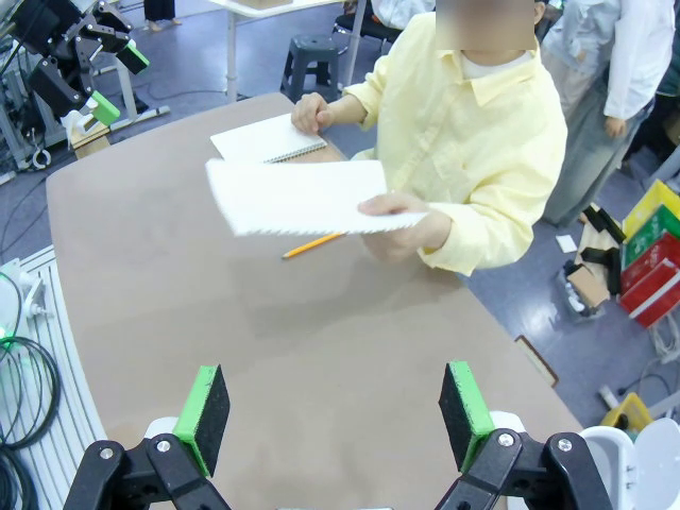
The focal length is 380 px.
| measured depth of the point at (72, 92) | 25.7 cm |
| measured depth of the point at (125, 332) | 50.0 cm |
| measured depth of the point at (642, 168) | 285.5 cm |
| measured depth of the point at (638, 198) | 252.7 cm |
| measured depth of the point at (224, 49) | 277.9 cm |
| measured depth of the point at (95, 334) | 48.8 cm |
